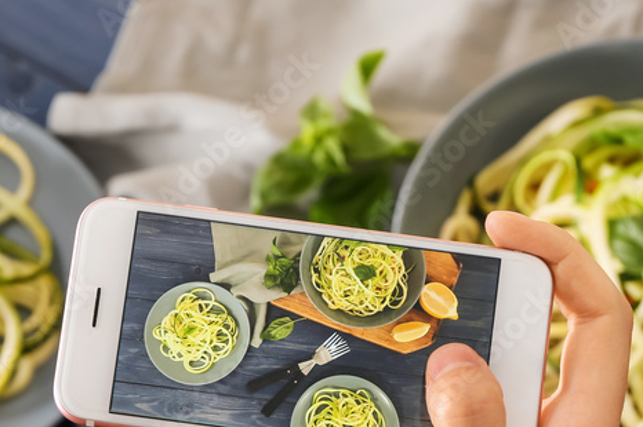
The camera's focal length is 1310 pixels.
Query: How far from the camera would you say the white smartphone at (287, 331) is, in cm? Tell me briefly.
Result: About 43.3 cm from the camera.
